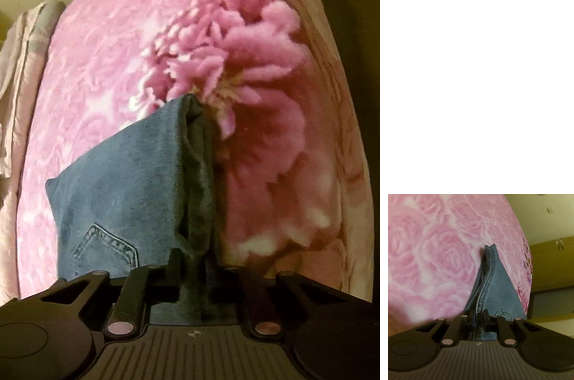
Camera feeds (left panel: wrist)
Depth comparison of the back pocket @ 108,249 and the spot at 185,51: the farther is the spot at 185,51.
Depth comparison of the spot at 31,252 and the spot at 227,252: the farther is the spot at 31,252.
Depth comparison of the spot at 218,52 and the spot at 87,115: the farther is the spot at 87,115.
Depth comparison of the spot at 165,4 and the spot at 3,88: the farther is the spot at 3,88.
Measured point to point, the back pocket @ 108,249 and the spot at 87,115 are 24.1 cm apart.
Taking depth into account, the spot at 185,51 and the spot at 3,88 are 73.4 cm apart.
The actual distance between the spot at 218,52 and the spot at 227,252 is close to 15.3 cm.
